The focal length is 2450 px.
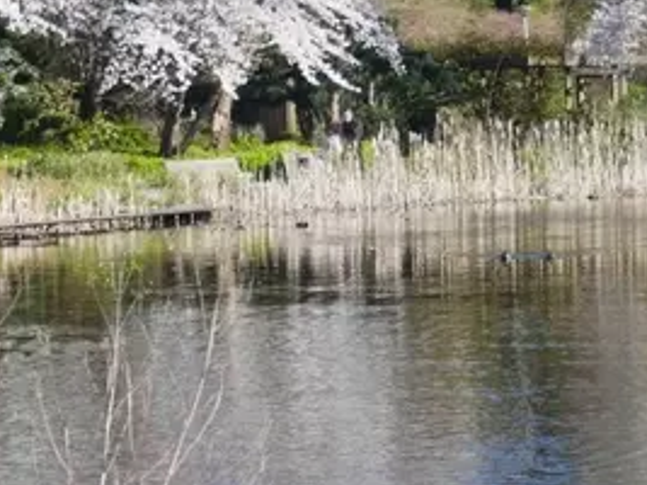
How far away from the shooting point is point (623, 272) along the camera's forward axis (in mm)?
23880

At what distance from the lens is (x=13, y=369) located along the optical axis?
17.2 meters

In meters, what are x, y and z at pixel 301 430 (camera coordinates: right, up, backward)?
(-0.13, -1.08, -14.06)

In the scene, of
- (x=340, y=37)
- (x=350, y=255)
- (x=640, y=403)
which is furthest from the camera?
(x=340, y=37)

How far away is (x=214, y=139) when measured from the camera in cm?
4112

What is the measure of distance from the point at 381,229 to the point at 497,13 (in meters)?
17.5

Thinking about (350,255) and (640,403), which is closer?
(640,403)

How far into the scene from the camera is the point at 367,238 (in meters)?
29.8

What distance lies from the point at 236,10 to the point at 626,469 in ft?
88.2

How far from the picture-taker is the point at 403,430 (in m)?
14.0

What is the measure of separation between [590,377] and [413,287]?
6.89m

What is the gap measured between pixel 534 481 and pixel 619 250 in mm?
14723

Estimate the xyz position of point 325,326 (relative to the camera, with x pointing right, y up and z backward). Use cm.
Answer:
(2, -68, -1980)

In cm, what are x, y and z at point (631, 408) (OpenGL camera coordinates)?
(183, -99, -1460)

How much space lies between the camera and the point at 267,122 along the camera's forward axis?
46.6 meters

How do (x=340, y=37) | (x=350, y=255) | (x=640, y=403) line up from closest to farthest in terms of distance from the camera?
(x=640, y=403), (x=350, y=255), (x=340, y=37)

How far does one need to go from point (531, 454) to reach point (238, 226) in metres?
19.7

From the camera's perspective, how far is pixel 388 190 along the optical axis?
115ft

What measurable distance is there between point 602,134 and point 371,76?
19.0 ft

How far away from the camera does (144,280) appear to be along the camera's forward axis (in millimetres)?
24006

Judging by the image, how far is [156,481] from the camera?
39.7 ft
